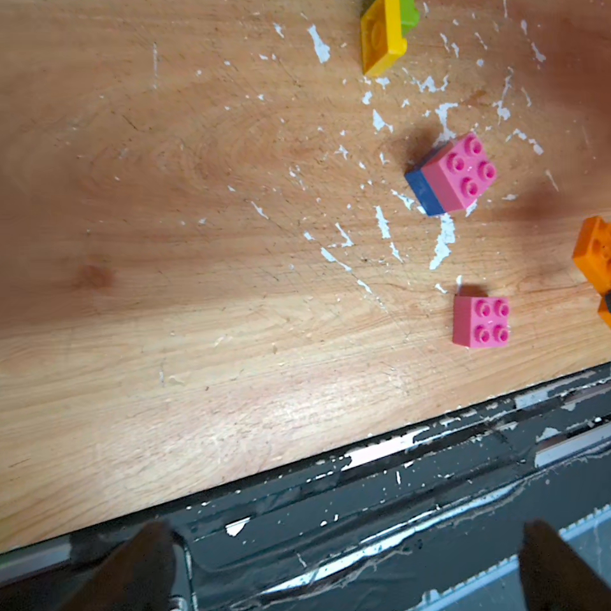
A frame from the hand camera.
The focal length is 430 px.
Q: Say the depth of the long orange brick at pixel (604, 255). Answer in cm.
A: 26.7cm
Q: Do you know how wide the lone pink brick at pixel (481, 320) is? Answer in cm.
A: 3.7cm
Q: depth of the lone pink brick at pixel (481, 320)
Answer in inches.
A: 11.2in
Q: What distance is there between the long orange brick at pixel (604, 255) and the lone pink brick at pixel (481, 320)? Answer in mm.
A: 83mm
